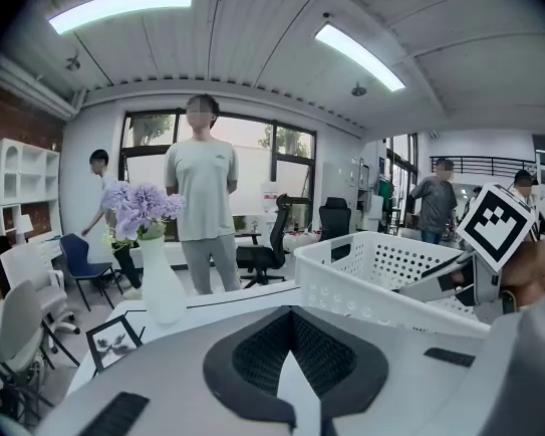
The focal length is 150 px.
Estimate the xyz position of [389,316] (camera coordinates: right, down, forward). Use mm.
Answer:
(91, 76, 83)

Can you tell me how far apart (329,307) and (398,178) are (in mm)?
6150

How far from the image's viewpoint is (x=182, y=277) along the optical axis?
1929 millimetres

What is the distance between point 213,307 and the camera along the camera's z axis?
0.35m

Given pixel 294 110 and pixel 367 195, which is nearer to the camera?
pixel 294 110

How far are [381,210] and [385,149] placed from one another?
213.1 centimetres

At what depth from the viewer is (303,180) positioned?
10.139 ft

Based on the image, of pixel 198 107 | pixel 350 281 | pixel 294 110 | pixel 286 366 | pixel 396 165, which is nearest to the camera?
pixel 350 281

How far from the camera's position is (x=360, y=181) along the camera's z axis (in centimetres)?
268.1

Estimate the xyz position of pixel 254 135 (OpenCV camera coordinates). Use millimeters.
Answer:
(-342, -1502, 2611)

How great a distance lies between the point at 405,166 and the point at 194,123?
653.7 centimetres

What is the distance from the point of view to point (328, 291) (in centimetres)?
13.4

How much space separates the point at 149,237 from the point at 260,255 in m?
1.30

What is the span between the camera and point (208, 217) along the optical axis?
905 millimetres

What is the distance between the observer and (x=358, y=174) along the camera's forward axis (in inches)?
104.09

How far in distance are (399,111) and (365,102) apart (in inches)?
26.38

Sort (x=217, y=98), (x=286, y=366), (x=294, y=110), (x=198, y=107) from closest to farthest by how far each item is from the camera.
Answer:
(x=286, y=366), (x=198, y=107), (x=217, y=98), (x=294, y=110)

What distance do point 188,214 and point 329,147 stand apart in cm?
296.8

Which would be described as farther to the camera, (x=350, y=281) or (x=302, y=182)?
(x=302, y=182)

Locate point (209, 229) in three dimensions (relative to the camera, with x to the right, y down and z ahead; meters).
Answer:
(-0.392, 0.067, 0.914)

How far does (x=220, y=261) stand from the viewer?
989 millimetres

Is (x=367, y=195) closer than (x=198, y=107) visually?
No

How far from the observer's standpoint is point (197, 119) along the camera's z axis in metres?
0.81
